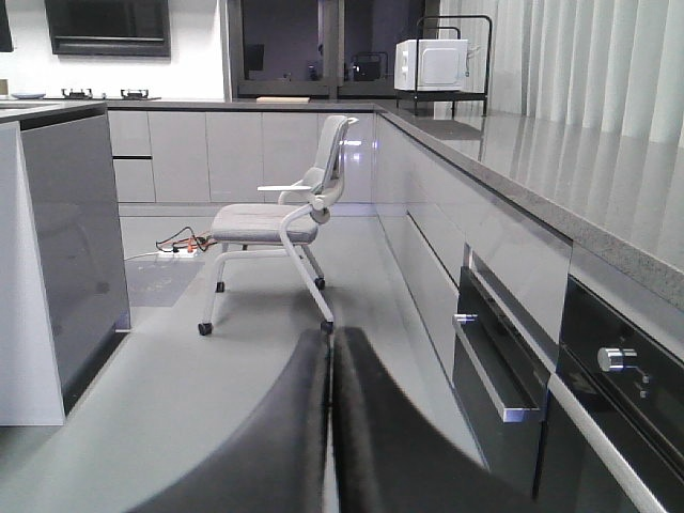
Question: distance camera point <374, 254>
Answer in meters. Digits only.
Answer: 3.11

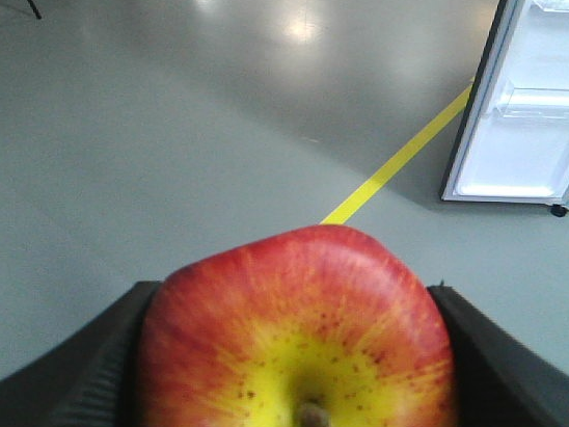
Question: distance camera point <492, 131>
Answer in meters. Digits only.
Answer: 1.36

